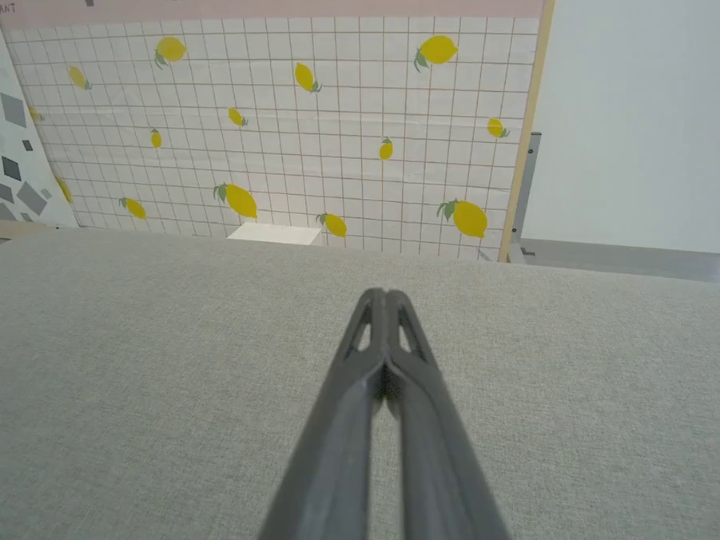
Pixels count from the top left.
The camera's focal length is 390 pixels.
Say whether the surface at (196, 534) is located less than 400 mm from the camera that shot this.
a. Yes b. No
a
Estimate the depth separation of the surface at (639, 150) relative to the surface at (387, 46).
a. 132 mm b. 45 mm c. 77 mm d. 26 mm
a
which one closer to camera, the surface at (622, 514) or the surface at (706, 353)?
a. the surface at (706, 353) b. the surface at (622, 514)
b
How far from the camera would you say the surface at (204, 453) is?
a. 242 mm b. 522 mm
a
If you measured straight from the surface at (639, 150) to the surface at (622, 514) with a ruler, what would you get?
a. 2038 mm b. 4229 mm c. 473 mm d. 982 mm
d
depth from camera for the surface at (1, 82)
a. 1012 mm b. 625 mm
a
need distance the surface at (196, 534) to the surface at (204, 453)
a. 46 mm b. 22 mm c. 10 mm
a
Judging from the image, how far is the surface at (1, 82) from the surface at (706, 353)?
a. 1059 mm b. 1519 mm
b
